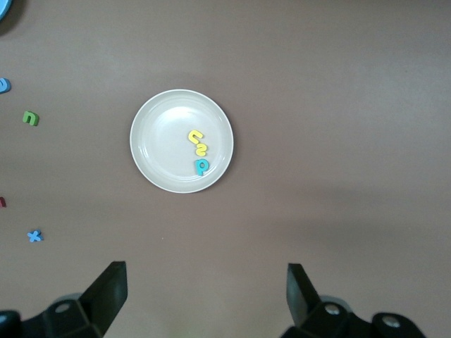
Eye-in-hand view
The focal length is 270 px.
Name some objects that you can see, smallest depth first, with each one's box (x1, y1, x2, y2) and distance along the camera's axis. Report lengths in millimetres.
- white plate: [130, 89, 233, 193], 544 mm
- blue letter x: [27, 230, 42, 242], 584 mm

